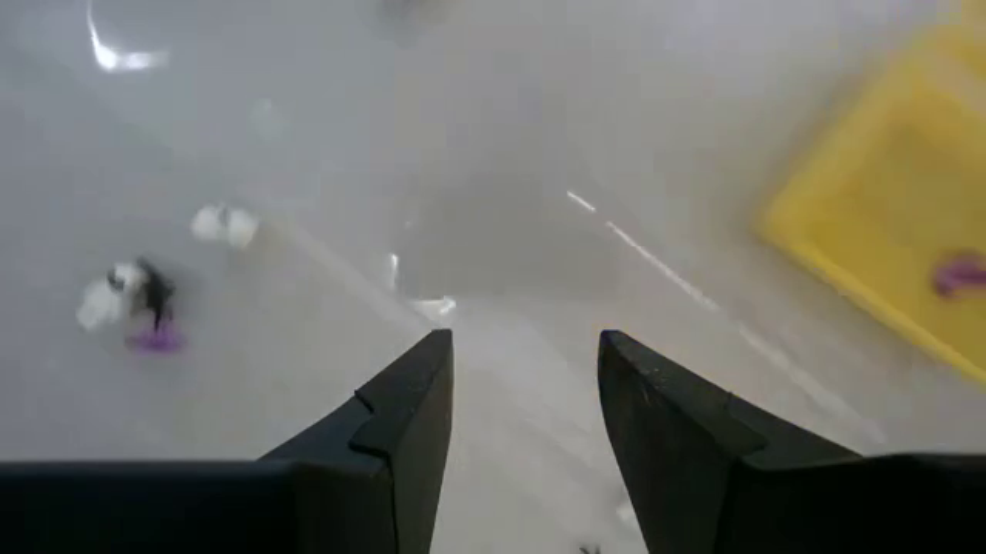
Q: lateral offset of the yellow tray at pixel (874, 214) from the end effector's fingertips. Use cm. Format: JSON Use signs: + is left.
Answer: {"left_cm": -16.1}
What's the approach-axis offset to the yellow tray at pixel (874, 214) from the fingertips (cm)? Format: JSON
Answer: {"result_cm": 12.3}
